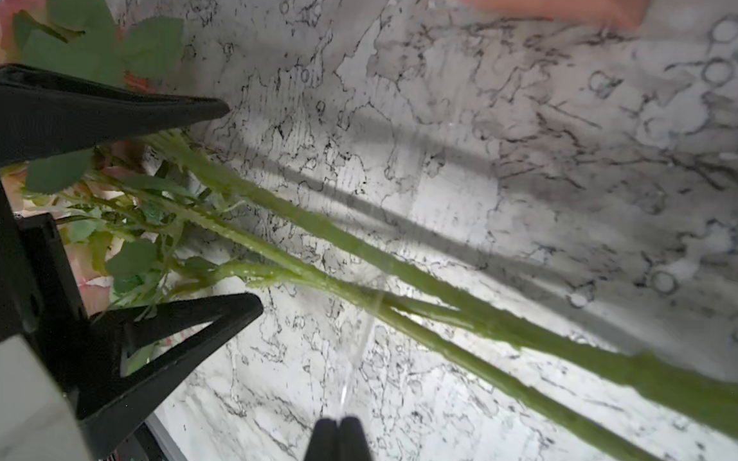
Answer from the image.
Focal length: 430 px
how far between the spot at pixel (x=710, y=140) and the spot at pixel (x=725, y=6)
Give it in millimeters. Return JSON.
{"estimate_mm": 28}
What depth would a depth sensor at the camera report for the spot at pixel (x=710, y=140) (millimeters)? Return JSON.
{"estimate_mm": 107}
How far is the spot at pixel (x=377, y=165) from the spot at pixel (x=133, y=268) (millimeters)? Return JSON.
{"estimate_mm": 130}
By what amount is the spot at pixel (x=377, y=165) deeper than the spot at pixel (x=4, y=99) (millimeters)? Return JSON.
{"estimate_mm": 60}
Estimate, in the real 3D scene, the distance from the spot at pixel (x=392, y=252) to the spot at pixel (x=455, y=89). Give it in millimeters. Return JSON.
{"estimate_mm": 61}
